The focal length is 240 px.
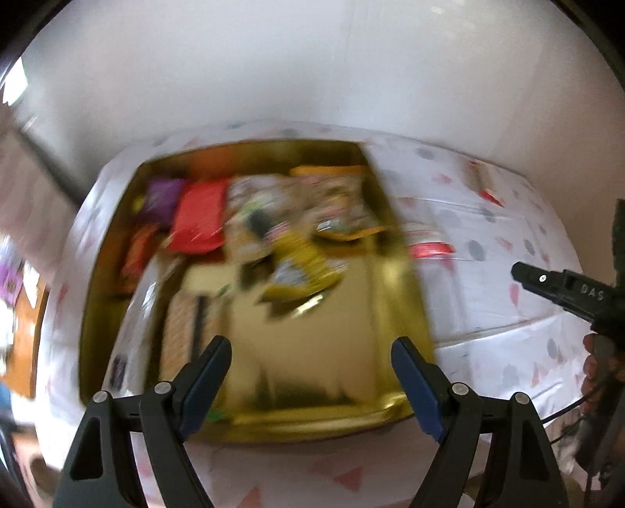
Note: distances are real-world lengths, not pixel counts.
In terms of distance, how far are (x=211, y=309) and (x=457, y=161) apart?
0.45 metres

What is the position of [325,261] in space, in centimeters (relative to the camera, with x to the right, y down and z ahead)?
(1.3, -0.8, 20.3)

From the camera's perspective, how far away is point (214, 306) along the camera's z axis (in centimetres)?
17.7

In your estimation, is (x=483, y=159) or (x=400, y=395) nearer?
(x=400, y=395)

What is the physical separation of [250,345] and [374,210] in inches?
6.97

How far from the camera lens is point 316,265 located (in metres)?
0.20

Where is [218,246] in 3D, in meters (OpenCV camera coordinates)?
(-0.088, -0.023, 0.216)

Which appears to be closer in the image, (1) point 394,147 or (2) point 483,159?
(1) point 394,147

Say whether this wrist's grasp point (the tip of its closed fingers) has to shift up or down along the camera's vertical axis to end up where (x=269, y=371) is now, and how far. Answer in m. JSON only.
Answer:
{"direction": "down", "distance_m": 0.046}

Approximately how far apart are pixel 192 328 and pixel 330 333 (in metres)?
0.11

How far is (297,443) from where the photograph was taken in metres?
0.15

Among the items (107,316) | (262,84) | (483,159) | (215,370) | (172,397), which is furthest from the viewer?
(483,159)

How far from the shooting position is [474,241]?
260 mm

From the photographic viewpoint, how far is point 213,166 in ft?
0.82

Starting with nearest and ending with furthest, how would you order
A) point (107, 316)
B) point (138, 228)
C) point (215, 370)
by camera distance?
1. point (215, 370)
2. point (107, 316)
3. point (138, 228)

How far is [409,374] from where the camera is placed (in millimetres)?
84

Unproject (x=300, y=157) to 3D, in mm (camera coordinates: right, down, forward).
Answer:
(-12, -134, 260)

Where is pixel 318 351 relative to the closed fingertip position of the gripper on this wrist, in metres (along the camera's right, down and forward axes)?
(0.007, 0.032, 0.060)

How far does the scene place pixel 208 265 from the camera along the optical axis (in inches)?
8.61

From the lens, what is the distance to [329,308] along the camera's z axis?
0.21m

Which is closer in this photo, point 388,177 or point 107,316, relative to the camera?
point 107,316

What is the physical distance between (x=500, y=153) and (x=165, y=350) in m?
0.68

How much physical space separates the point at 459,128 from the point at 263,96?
368mm

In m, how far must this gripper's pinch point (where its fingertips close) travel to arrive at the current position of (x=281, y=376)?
0.07

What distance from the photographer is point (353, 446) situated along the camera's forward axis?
0.503ft

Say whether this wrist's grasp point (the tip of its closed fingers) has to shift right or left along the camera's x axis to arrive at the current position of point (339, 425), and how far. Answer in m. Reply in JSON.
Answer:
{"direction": "right", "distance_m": 0.021}

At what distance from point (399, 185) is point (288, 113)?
21.9 centimetres
